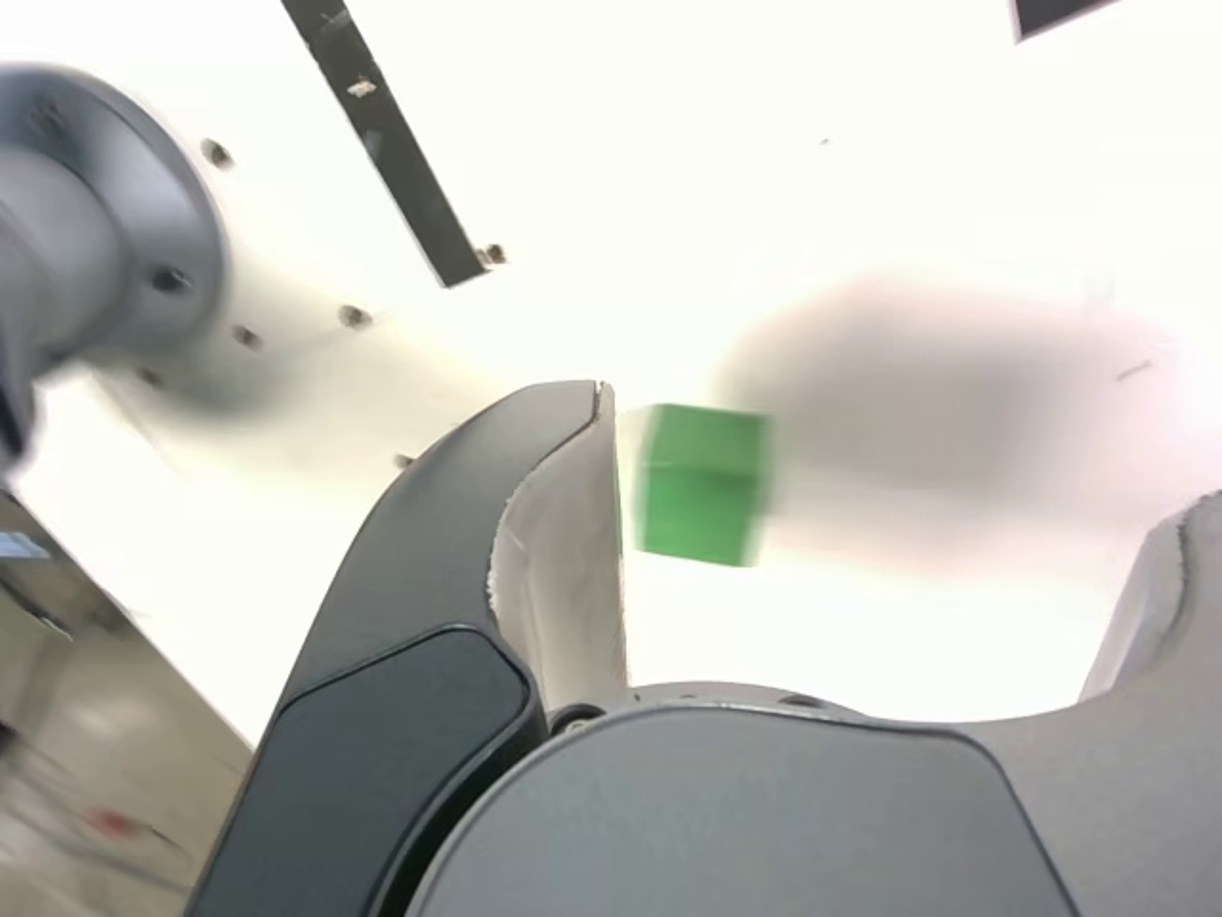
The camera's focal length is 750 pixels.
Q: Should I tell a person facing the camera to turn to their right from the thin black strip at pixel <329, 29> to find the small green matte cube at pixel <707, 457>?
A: No.
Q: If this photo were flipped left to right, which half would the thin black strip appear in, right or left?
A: Right.
